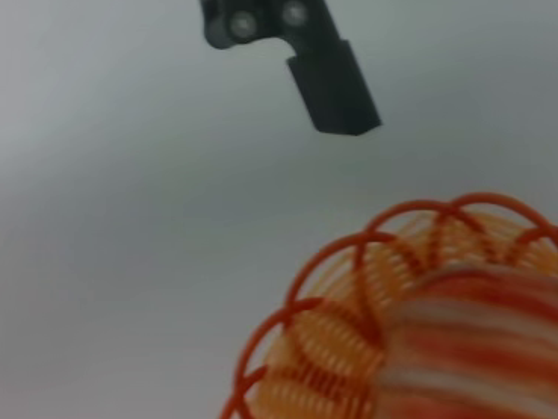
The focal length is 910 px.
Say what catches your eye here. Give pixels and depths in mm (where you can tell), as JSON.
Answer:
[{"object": "basket", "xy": [274, 332], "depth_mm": 306}, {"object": "bread", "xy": [478, 407]}]

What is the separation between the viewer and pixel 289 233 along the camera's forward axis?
0.318 m

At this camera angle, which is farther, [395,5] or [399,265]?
[395,5]

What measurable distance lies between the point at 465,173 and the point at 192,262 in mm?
101

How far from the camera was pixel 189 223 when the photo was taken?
0.321 m

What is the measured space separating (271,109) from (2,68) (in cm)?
10.2

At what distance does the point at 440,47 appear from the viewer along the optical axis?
34.2 centimetres

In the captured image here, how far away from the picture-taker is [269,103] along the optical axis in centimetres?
33.7

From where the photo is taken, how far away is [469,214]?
0.307m

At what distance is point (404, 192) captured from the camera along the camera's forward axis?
321 millimetres

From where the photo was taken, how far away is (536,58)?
338 millimetres

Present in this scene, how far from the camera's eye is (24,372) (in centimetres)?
30.6

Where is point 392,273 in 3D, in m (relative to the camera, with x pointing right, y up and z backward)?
(0.037, -0.021, -0.294)

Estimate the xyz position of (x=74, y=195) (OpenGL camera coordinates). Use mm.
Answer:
(-72, 5, -327)

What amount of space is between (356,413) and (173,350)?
6.5cm

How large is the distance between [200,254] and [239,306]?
0.076 ft
